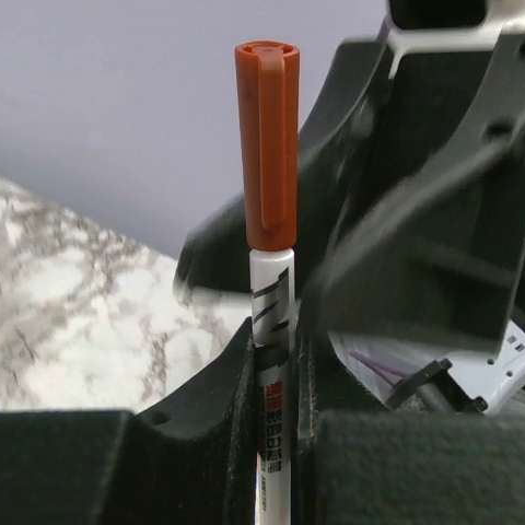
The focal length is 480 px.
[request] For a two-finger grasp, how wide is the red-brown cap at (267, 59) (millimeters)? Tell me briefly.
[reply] It measures about 10 mm.
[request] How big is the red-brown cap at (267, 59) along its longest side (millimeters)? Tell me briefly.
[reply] 40 mm, roughly.
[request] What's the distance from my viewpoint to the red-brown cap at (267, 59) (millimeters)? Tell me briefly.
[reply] Close to 83 mm.
